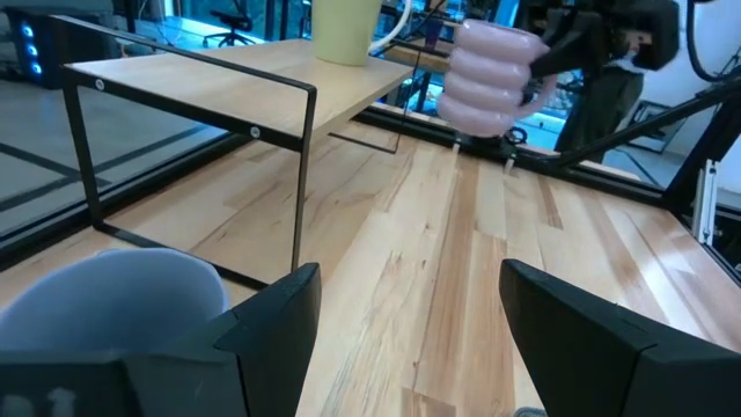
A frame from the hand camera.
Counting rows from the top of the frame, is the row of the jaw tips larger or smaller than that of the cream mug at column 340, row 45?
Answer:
larger
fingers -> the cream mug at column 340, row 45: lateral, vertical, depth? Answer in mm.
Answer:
left 55 mm, up 93 mm and forward 432 mm
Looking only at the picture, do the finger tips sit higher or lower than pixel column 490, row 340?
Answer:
higher
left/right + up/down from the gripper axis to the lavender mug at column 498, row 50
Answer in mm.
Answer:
right 108 mm and up 79 mm
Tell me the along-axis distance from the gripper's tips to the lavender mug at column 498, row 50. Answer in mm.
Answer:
294 mm
